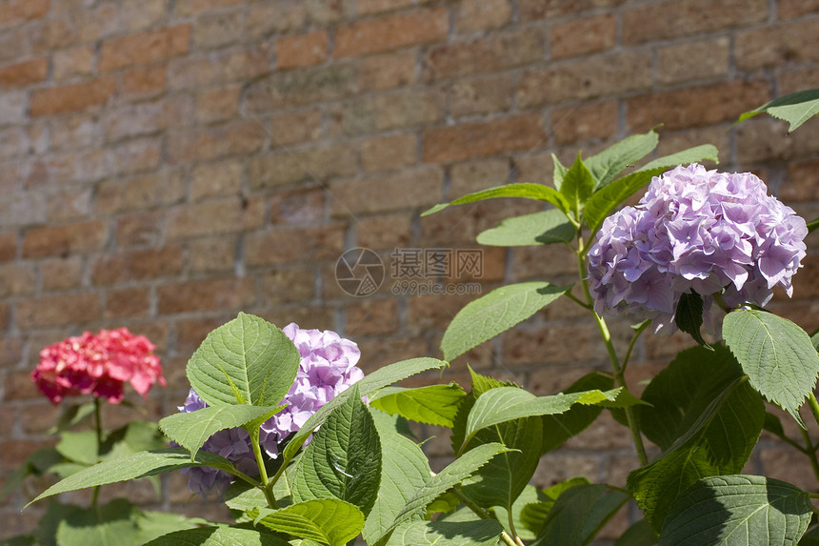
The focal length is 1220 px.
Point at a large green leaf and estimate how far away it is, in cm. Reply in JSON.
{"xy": [135, 469], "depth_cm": 84.9}
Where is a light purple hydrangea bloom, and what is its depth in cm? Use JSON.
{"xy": [694, 246], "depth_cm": 90.8}
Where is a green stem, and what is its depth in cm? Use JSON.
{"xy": [611, 355], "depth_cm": 103.1}
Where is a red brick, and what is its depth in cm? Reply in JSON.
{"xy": [695, 105], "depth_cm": 167.5}
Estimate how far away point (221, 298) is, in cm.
196.0
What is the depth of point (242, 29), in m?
2.016
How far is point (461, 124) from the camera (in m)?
1.829
